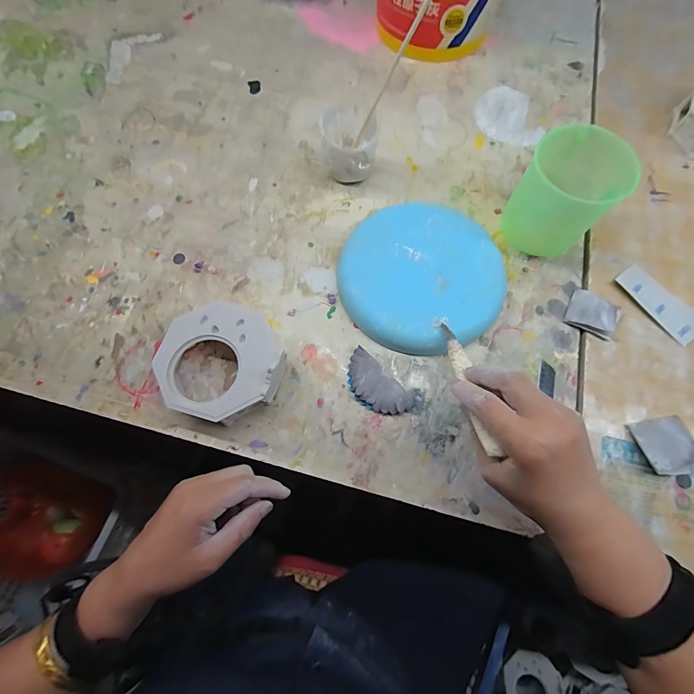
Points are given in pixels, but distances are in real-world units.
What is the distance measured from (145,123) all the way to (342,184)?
0.298 meters

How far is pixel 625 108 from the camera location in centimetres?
47.8

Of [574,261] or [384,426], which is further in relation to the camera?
[574,261]

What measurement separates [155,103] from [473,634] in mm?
836

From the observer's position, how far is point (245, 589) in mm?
438

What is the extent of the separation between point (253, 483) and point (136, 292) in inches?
10.44

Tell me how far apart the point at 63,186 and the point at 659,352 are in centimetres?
74.0

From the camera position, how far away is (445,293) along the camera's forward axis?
0.368 m

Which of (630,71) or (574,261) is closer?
(574,261)

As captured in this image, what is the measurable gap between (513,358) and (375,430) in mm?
168

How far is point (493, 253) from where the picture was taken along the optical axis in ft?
1.264

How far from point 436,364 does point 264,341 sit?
18.0 centimetres

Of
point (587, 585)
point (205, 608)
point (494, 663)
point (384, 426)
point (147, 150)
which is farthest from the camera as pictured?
point (494, 663)

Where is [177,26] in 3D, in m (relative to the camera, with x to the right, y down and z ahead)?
(-0.275, -0.523, 0.560)

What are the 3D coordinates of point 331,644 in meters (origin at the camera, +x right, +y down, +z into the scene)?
(-0.013, 0.257, 0.296)

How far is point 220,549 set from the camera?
0.861 feet

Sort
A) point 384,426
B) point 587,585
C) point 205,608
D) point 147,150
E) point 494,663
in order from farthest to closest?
point 494,663 > point 147,150 > point 205,608 > point 384,426 > point 587,585

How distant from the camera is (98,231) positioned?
1.400 feet

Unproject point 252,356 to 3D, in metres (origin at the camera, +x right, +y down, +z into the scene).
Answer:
(-0.091, 0.009, 0.331)

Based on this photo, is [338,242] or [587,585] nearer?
[587,585]

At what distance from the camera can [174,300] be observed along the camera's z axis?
1.286 ft

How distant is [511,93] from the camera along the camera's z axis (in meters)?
0.494

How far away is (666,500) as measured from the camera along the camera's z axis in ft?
1.059
